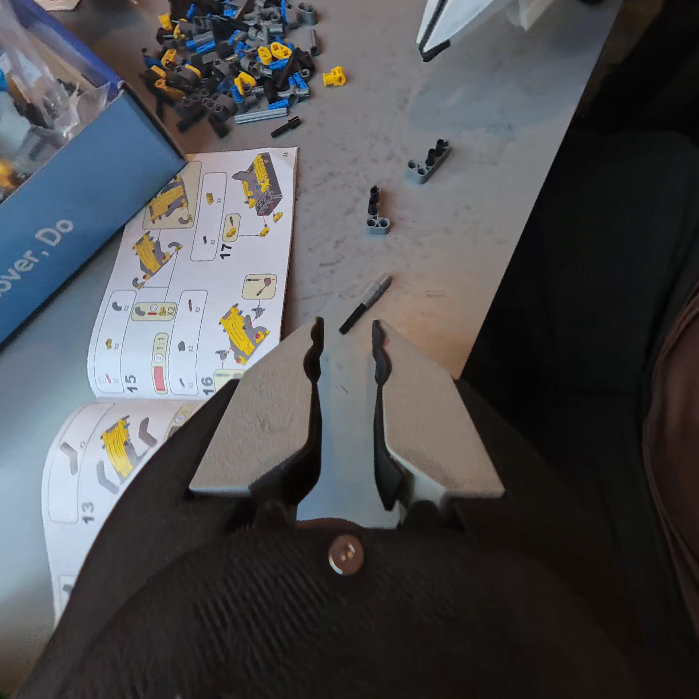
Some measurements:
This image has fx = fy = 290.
Q1. What depth would a depth sensor at the camera report for the spot at pixel (510, 409)?
A1. 11.7 inches from the camera.

Q2. Is the spot at pixel (113, 422) located more distant from the camera compared to the spot at pixel (41, 376)? Yes or no?
A2. no

Q3. How far from the camera would you say the spot at pixel (454, 159) is?
A3. I'd say 7.8 inches.

